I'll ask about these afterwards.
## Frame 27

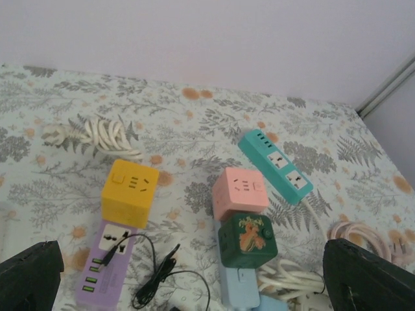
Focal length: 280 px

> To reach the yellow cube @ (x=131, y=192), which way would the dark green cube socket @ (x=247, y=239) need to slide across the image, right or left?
left
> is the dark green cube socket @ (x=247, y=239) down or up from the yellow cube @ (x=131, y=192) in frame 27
down
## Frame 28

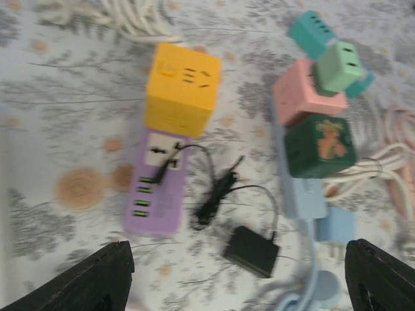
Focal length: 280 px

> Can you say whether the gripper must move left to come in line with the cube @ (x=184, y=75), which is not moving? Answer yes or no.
yes
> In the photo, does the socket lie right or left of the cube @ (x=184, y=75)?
right
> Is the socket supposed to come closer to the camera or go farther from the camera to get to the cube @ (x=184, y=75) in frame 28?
closer
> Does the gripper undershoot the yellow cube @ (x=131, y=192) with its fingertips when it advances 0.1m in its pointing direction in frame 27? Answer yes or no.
yes
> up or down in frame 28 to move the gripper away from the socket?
down
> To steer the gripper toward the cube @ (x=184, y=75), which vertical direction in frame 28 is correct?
up
